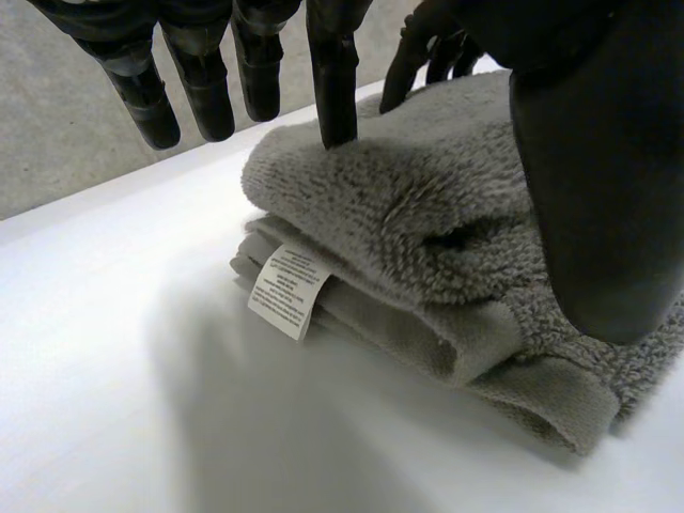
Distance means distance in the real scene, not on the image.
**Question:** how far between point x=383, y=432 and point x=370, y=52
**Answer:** 30.0 inches

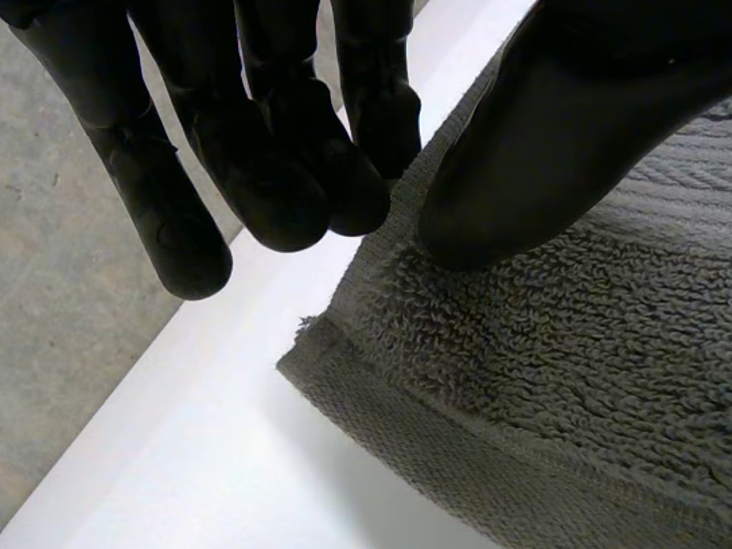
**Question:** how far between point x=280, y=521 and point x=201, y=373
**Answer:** 6.8 inches

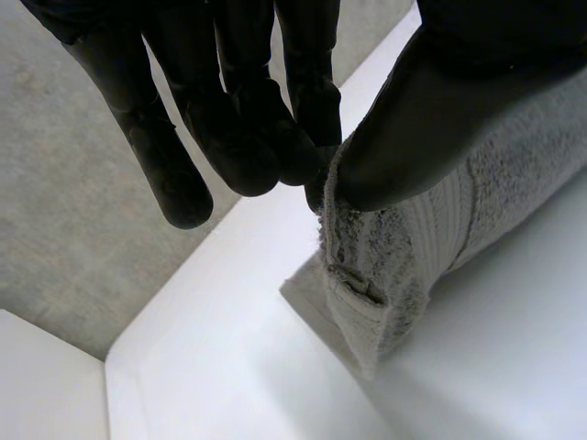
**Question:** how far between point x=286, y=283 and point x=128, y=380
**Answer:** 12.7 inches

